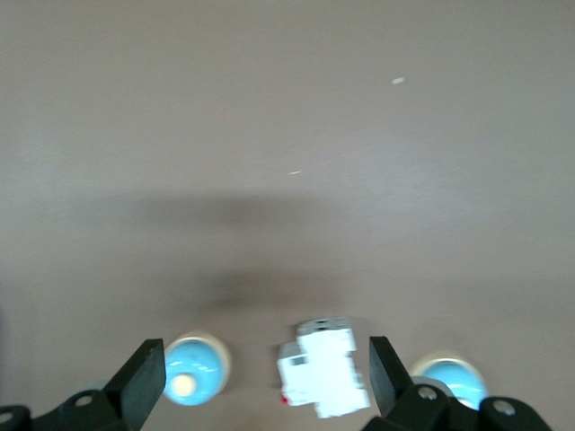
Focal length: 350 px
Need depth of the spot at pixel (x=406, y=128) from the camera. It's roughly 32.3 centimeters from the lens.
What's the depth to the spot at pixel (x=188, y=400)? Looks like 31.6 centimeters.
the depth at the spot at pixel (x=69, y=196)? It's about 34.8 centimeters away.
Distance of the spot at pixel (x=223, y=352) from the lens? The spot at pixel (x=223, y=352) sits about 34.0 centimeters away.
